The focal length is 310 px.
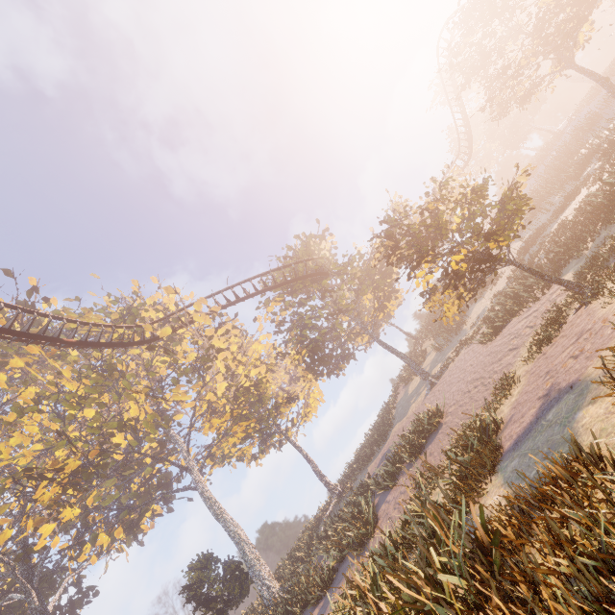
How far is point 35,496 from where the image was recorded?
20.3 meters

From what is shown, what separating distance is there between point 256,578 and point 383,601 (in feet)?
65.0

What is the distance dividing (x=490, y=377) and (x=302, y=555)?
2179cm

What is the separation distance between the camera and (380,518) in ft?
45.7

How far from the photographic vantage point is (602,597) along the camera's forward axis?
2262 mm

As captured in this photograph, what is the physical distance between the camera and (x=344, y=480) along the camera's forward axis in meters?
32.1

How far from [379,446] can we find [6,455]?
27.8m

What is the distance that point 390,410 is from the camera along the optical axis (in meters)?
34.4

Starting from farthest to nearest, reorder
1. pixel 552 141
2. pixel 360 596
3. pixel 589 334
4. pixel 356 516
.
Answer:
pixel 552 141
pixel 356 516
pixel 360 596
pixel 589 334

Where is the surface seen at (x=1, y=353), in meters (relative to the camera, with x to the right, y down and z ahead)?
(-30.56, 4.56, 30.70)

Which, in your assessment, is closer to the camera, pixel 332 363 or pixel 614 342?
pixel 614 342

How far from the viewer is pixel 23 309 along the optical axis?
17.5 meters

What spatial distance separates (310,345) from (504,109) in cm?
2538

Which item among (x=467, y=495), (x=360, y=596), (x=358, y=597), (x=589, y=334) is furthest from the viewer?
(x=358, y=597)

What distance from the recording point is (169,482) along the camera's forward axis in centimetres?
3325

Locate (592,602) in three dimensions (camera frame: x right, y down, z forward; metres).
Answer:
(2.01, 2.08, 2.17)

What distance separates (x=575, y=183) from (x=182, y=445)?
4065cm

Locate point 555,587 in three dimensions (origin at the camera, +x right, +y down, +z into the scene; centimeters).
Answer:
(201, 226, 248)

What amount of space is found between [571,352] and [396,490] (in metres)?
10.3

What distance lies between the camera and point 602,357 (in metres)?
4.61

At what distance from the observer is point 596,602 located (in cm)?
237

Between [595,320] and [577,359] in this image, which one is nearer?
[577,359]

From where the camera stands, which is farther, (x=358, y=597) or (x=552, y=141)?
(x=552, y=141)
